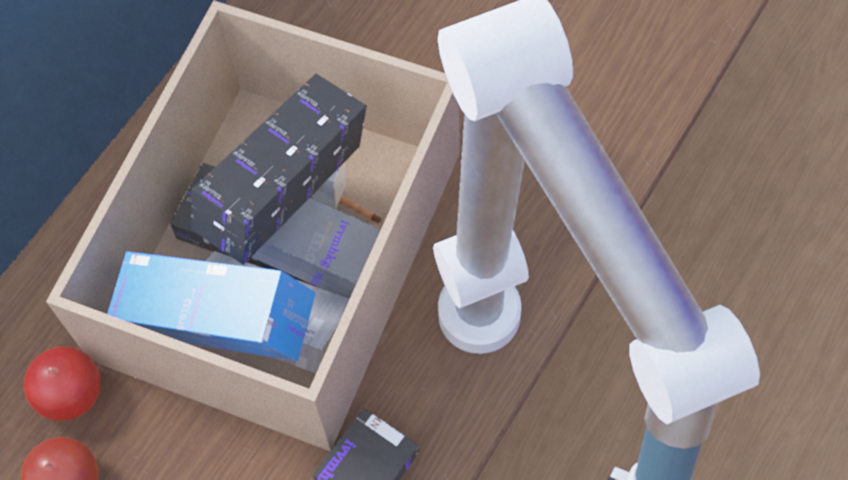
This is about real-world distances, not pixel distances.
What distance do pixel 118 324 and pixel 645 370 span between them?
1.843 feet

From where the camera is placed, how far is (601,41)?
1.65 metres

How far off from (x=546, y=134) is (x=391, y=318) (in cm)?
58.1

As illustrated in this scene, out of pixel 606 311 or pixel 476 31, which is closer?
pixel 476 31

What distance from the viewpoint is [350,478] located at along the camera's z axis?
4.542 ft

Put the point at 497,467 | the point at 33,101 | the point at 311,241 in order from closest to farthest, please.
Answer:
the point at 311,241
the point at 33,101
the point at 497,467

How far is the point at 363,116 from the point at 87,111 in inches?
29.94

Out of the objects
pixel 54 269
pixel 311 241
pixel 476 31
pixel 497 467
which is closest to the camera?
pixel 476 31

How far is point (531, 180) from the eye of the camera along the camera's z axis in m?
1.57

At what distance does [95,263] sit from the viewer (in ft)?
4.55

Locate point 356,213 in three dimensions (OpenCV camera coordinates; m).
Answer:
(-0.081, -0.032, 1.550)

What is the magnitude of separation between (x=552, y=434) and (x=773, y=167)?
626mm

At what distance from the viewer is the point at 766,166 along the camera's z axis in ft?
7.42

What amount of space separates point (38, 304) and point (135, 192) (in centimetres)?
20.3

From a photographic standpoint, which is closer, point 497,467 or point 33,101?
point 33,101

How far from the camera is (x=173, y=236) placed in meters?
1.54

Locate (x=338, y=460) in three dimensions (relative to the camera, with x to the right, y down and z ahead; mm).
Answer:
(-92, 237, 1394)

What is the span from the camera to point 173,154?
1.50 metres

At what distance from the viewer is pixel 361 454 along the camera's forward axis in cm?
139.6

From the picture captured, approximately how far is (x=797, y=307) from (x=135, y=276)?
120.9 cm

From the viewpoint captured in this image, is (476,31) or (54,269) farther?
(54,269)

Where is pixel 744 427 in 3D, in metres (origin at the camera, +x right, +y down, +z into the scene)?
(0.508, 0.297, 2.059)

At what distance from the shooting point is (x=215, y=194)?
131.4cm
